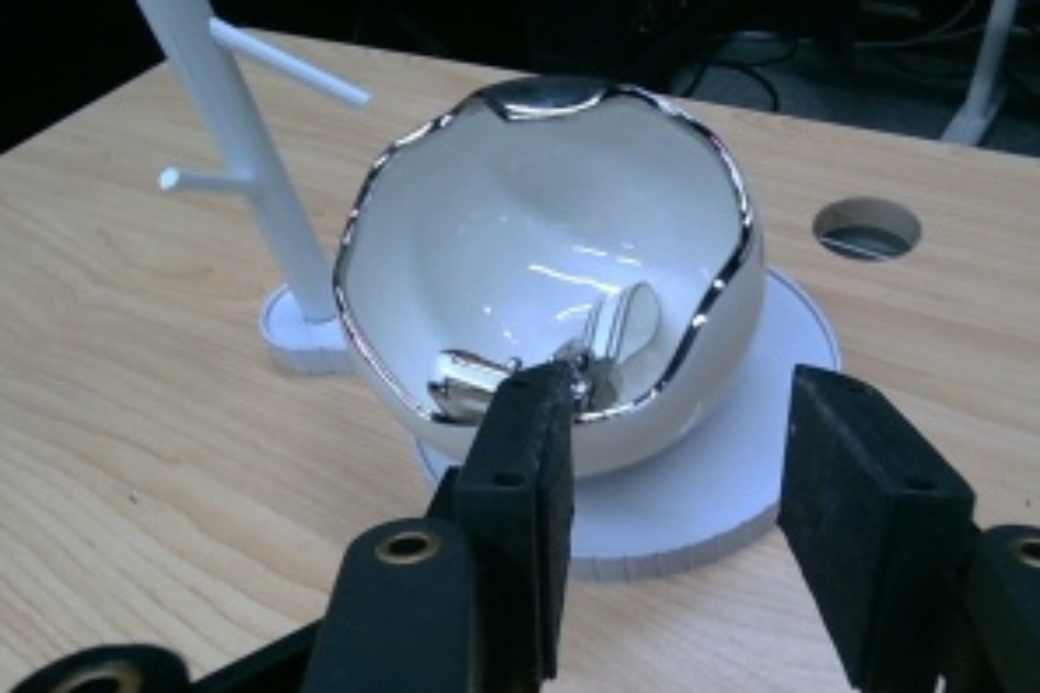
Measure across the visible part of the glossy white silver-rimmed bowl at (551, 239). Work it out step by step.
Actual size ≈ 13.4 cm
Edge pixels: (340, 249), (761, 297)
Apparent size = √((761 − 340)² + (297 − 249)²) = 424 px
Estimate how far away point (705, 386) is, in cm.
22.4
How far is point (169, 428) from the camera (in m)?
0.323
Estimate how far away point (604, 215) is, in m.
0.286
